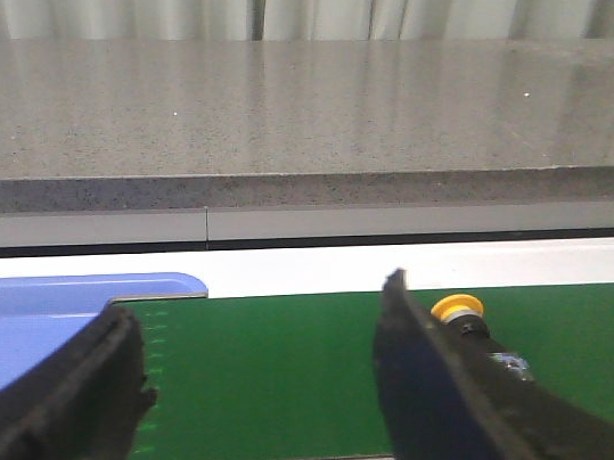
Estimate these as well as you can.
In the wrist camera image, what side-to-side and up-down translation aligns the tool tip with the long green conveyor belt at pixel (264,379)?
right: 0 in, down: 6 in
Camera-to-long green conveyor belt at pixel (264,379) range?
15 in
